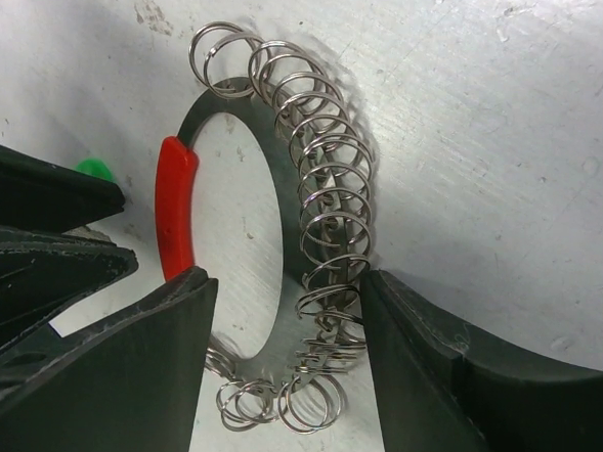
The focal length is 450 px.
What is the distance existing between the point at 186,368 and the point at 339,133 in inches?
3.23

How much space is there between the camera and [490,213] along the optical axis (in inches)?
4.92

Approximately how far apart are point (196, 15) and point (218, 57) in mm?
17

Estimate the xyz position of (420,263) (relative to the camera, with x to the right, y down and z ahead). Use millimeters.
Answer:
(37, 12, 141)

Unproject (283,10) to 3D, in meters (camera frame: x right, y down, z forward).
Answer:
(-0.006, -0.068, 0.139)

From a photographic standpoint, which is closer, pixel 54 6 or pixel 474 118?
pixel 474 118

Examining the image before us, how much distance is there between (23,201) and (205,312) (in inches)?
4.20

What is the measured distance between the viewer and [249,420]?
20.8 centimetres

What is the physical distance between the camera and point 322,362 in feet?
0.571

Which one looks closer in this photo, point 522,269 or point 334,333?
point 522,269

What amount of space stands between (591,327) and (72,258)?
0.169 m

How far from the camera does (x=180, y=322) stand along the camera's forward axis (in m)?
0.109

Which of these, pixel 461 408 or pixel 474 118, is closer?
pixel 461 408

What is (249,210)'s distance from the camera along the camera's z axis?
172 mm

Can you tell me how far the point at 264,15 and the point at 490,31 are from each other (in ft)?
0.230

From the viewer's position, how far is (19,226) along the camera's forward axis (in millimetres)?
192

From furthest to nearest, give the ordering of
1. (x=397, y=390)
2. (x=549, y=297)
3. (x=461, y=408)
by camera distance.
1. (x=549, y=297)
2. (x=397, y=390)
3. (x=461, y=408)

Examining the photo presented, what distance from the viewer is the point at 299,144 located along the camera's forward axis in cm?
15.0

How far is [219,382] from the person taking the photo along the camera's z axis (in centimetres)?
21.6

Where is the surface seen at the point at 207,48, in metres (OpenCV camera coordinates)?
(-0.034, -0.064, 0.159)

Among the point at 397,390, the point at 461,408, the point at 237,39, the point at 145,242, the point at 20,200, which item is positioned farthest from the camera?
the point at 145,242

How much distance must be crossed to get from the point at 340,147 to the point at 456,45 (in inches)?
1.76

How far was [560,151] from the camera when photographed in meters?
0.111
